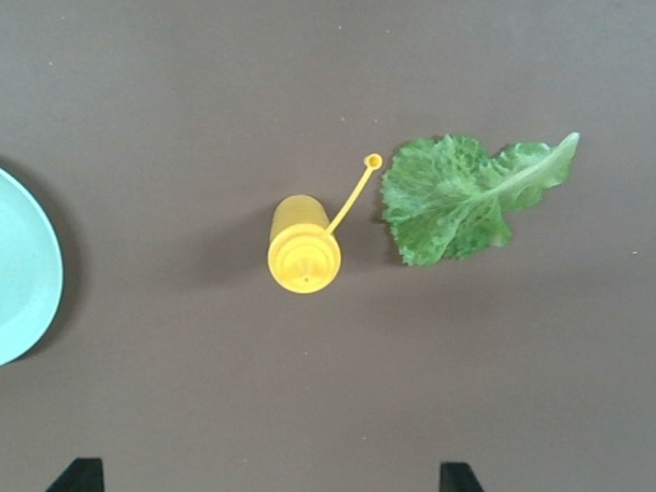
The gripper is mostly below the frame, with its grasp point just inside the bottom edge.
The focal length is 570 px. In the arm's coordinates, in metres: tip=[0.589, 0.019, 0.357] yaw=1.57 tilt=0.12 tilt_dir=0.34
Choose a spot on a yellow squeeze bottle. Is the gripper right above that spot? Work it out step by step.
Yellow squeeze bottle: at (302, 249)
Where the gripper would land: (280, 285)
Error right in the picture ≈ 0.015 m
Error up in the picture ≈ 0.023 m
Picture right, in the arm's axes = (cos(yaw), sin(yaw)) = (cos(1.57), sin(1.57)) = (0.001, 1.000)
Picture up, in the arm's axes = (-sin(yaw), cos(yaw)) = (-1.000, 0.001)
Move = error right × picture right + error up × picture up = 0.015 × (0.001, 1.000) + 0.023 × (-1.000, 0.001) = (-0.023, 0.015) m
Goal = tip + move = (0.589, 0.019) + (-0.023, 0.015) = (0.566, 0.034) m
Distance to move = √((-0.023)² + 0.015²) = 0.027 m
Lined up (within 0.02 m)? 0.027 ≥ 0.02, so no
